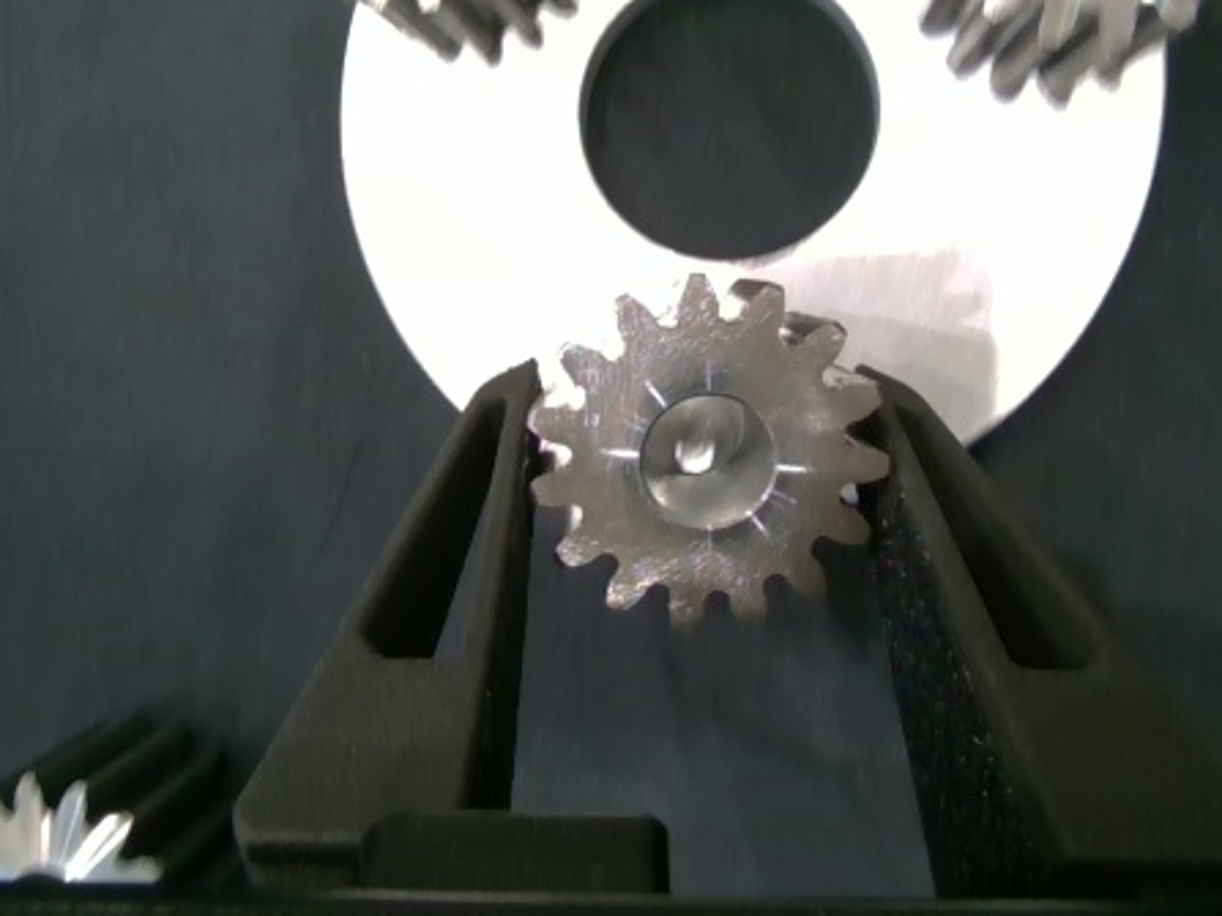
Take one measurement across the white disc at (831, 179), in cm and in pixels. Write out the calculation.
Physical size ≈ 13.7 cm
Endpoints: (342, 148), (1144, 200)
Size in the image = √((1144 - 342)² + (200 - 148)²) = 804 px
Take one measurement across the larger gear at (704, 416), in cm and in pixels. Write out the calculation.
Physical size ≈ 3.7 cm
Endpoints: (692, 278), (721, 591)
Size in the image = √((721 - 692)² + (591 - 278)²) = 314 px
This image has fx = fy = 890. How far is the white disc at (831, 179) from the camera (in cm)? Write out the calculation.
Depth = focal length × physical size / size in the image = 890 × 13.7 / 804 = 15.2 cm
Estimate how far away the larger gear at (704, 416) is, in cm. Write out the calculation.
Depth = focal length × physical size / size in the image = 890 × 3.7 / 314 = 10.5 cm
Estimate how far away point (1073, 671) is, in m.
0.078
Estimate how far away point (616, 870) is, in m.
0.060
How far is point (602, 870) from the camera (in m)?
0.060
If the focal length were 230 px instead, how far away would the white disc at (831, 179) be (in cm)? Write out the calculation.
Depth = focal length × physical size / size in the image = 230 × 13.7 / 804 = 3.9 cm
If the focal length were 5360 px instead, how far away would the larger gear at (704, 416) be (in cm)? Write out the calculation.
Depth = focal length × physical size / size in the image = 5360 × 3.7 / 314 = 63.2 cm
